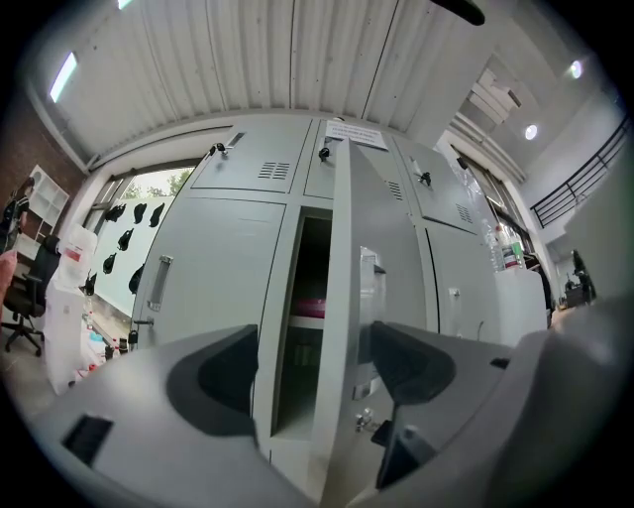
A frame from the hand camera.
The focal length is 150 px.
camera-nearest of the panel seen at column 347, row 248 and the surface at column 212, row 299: The panel seen at column 347, row 248
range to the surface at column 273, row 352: 20 cm
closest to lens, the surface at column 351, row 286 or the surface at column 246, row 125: The surface at column 351, row 286
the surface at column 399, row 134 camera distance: 117 cm
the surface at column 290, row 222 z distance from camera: 28 cm
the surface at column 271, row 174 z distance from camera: 32 cm
